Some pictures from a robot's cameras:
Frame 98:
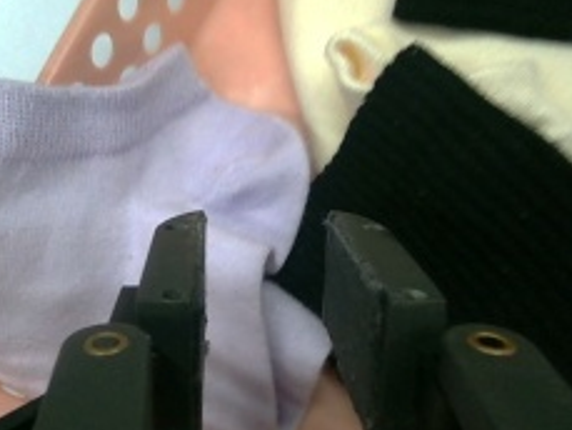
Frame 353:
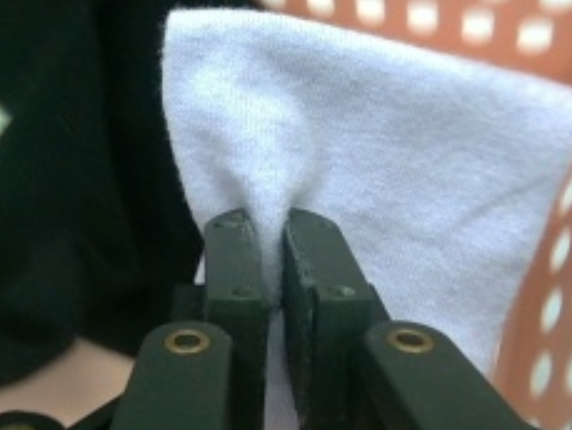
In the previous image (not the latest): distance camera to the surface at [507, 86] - 12.7 cm
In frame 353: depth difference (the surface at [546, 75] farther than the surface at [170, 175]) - 2.8 cm
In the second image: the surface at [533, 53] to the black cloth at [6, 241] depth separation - 2.8 cm
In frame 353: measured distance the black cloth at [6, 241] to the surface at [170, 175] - 4.4 cm
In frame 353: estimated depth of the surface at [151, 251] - 13.8 cm
